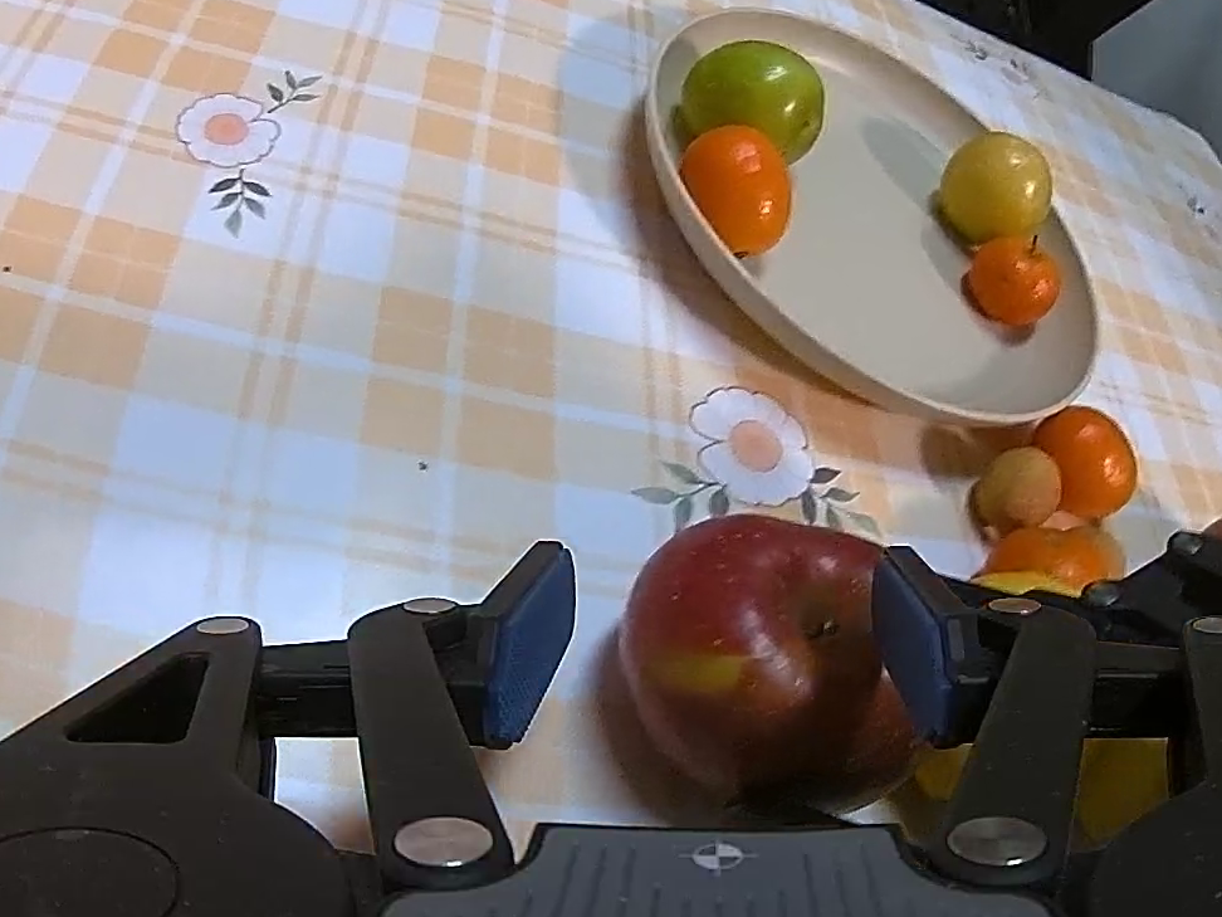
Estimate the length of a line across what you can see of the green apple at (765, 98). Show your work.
Actual size: about 4.8 cm
Edge pixels: (685, 78), (823, 113)
Apparent size = sqrt((823 - 685)^2 + (113 - 78)^2) = 142 px
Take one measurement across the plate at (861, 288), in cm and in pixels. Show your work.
Actual size: about 18.9 cm
Edge pixels: (667, 43), (1070, 402)
Apparent size = sqrt((1070 - 667)^2 + (402 - 43)^2) = 540 px
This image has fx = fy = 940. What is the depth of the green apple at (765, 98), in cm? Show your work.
Depth = focal length * actual size / apparent size = 940 * 4.8 / 142 = 31.8 cm
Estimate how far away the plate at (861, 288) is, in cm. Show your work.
Depth = focal length * actual size / apparent size = 940 * 18.9 / 540 = 32.9 cm
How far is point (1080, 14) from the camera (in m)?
1.185
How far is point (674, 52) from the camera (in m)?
0.320
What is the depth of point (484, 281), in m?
0.254
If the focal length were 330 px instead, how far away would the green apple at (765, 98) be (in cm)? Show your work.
Depth = focal length * actual size / apparent size = 330 * 4.8 / 142 = 11.2 cm
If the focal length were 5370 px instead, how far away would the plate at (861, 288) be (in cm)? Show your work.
Depth = focal length * actual size / apparent size = 5370 * 18.9 / 540 = 187.9 cm
